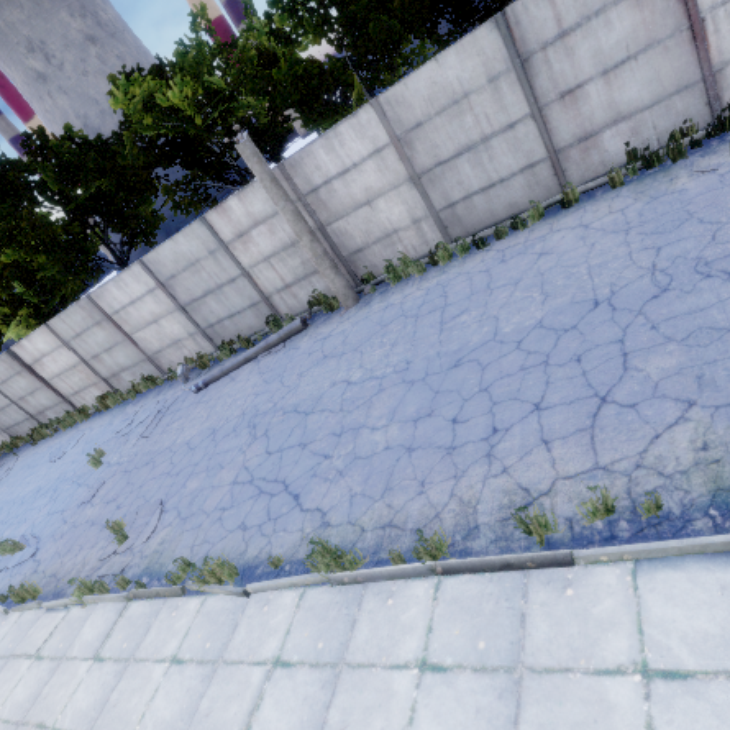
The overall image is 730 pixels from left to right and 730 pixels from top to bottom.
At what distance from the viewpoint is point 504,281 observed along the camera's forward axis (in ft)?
33.7

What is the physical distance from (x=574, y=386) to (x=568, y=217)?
5441 mm

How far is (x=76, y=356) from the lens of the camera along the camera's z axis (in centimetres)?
2053

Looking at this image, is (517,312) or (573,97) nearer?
(517,312)

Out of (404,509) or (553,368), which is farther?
(553,368)

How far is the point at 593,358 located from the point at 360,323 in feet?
21.8

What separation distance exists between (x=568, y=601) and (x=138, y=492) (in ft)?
35.0

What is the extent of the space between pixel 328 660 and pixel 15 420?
25002 mm

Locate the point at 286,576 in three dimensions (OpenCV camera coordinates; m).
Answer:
(-1.08, 2.93, 7.04)

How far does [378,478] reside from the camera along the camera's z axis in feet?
25.0

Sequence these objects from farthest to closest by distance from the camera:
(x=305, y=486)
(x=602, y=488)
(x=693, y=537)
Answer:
(x=305, y=486) > (x=602, y=488) > (x=693, y=537)

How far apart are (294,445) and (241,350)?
7593 mm

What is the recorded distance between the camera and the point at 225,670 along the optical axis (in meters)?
6.28

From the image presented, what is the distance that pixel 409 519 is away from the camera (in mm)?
6579

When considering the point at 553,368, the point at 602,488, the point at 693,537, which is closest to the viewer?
the point at 693,537

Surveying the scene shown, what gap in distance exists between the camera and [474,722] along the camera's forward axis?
4202 mm

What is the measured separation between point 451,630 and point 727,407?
11.8 feet

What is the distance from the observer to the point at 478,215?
503 inches

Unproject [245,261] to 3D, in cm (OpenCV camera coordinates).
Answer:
(-344, -293, 1554)

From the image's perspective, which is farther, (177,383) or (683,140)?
(177,383)

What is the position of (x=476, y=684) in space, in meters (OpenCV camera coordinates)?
(1.00, 2.86, 4.45)

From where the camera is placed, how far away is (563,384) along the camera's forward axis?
6.96 meters

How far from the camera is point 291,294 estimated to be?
15.8 meters
